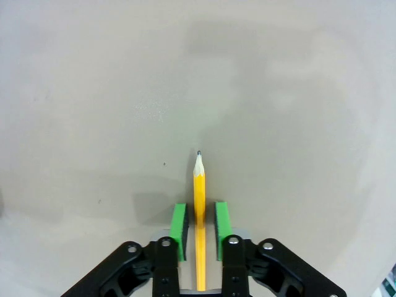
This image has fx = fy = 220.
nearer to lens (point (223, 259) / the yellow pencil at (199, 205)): Point (223, 259).
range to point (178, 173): 15 cm.
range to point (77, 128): 14 cm.
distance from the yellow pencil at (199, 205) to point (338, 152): 11 cm.
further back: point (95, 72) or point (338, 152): Point (338, 152).
